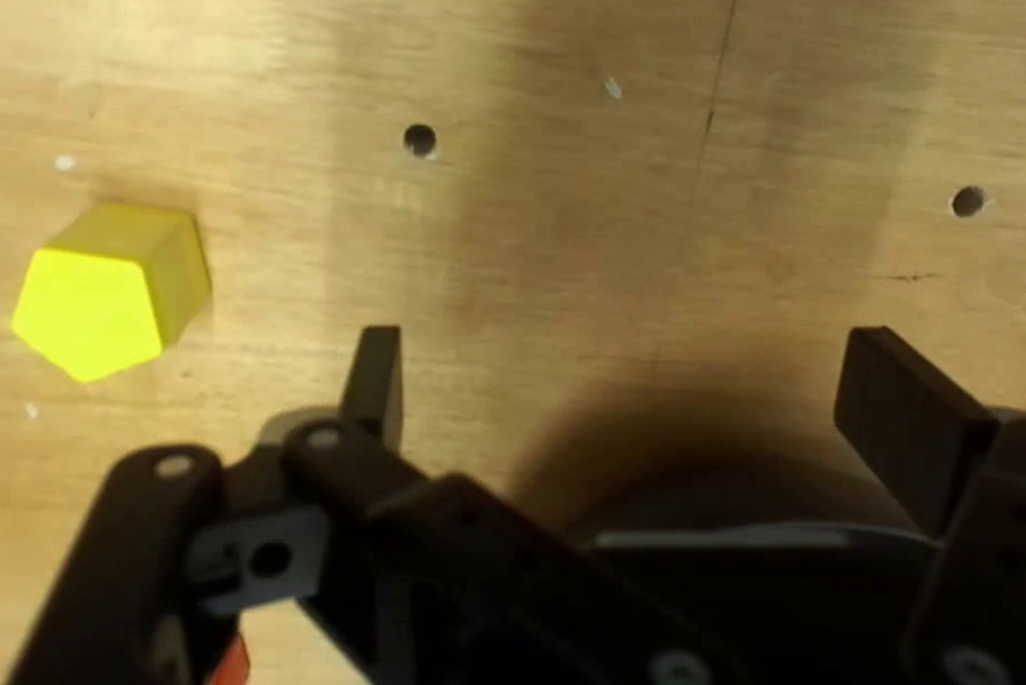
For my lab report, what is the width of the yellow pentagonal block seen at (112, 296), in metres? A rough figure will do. Somewhere near 0.06 m.
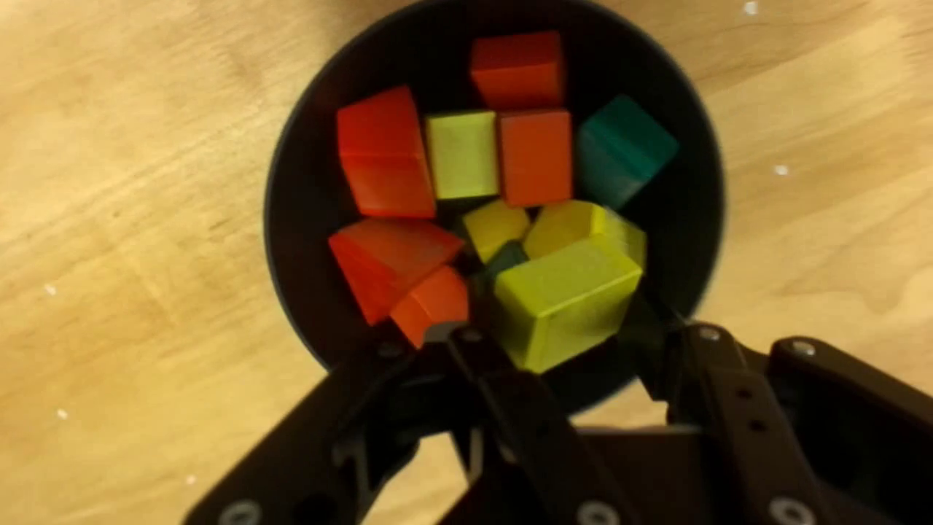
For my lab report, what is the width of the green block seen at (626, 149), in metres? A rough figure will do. Somewhere near 0.04 m.
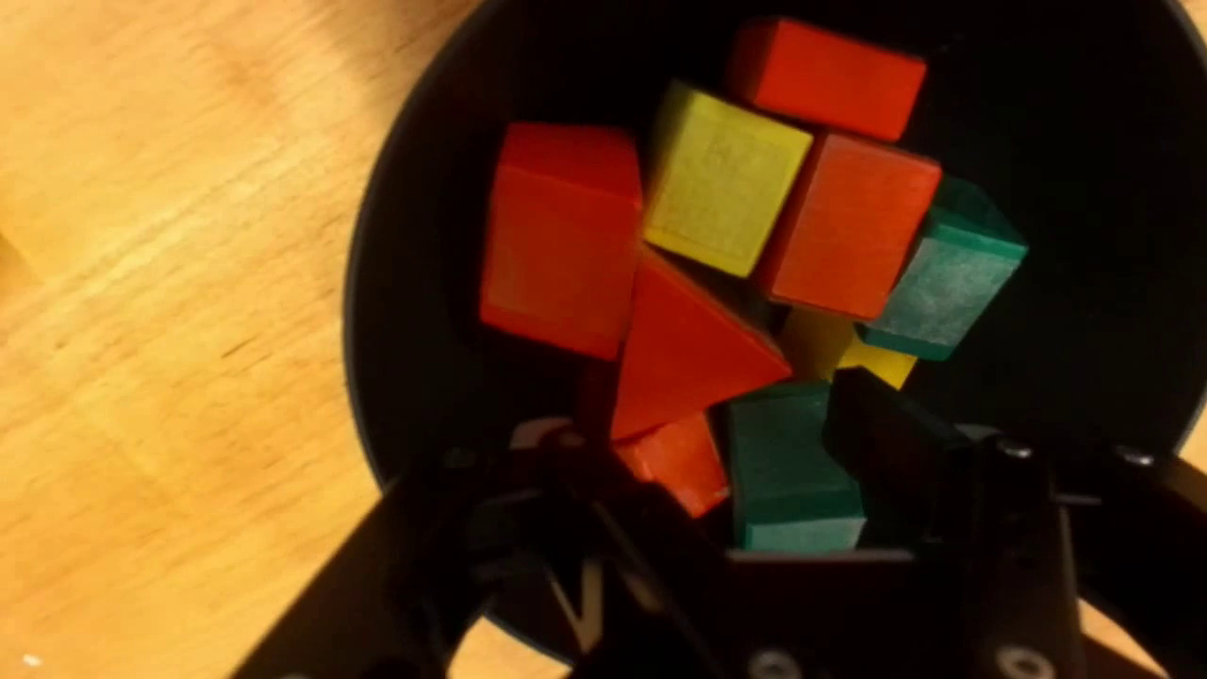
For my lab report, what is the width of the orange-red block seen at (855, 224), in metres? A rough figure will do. Somewhere near 0.03 m.
